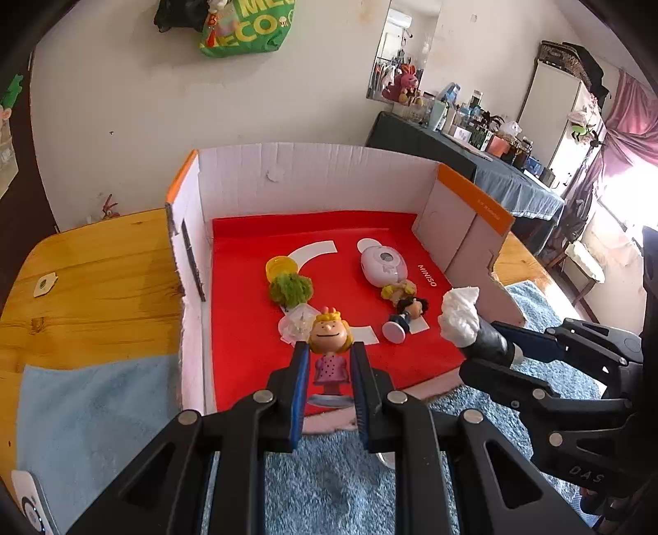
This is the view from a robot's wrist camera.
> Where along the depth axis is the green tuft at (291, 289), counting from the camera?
0.204 m.
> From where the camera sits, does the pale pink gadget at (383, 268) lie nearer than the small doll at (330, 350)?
No
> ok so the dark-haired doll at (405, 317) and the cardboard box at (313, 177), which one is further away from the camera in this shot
Looks like the cardboard box.
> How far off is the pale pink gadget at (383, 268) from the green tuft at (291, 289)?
It's about 0.094 m.
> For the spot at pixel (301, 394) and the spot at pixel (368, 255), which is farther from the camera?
Farther: the spot at pixel (368, 255)
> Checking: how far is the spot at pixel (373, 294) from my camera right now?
Depth: 0.246 m.
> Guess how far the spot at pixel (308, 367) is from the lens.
0.105 m.
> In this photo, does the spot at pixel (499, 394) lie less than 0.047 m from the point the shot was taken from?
No
